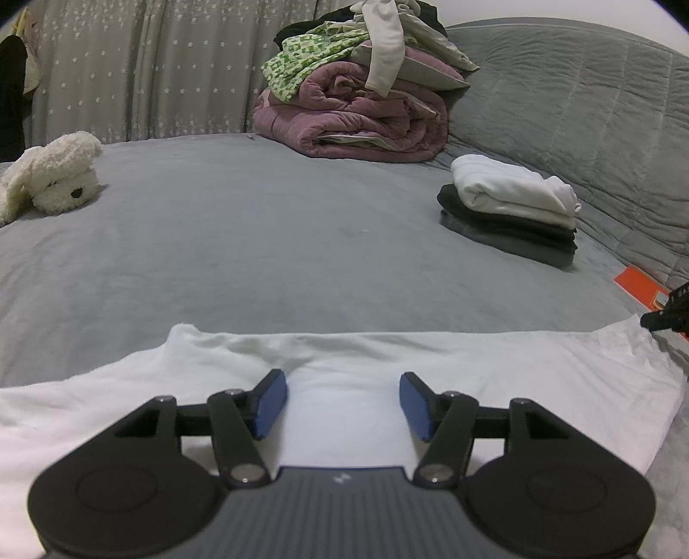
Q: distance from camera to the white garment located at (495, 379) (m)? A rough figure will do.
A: Roughly 0.17 metres
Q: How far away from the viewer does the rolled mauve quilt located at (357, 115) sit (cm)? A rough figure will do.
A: Roughly 78 centimetres
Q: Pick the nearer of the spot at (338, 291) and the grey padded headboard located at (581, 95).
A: The spot at (338, 291)
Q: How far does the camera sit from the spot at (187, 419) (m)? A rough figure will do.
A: Roughly 0.09 metres
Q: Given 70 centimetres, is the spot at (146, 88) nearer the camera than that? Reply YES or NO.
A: NO
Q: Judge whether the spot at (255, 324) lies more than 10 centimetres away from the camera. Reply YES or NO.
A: YES
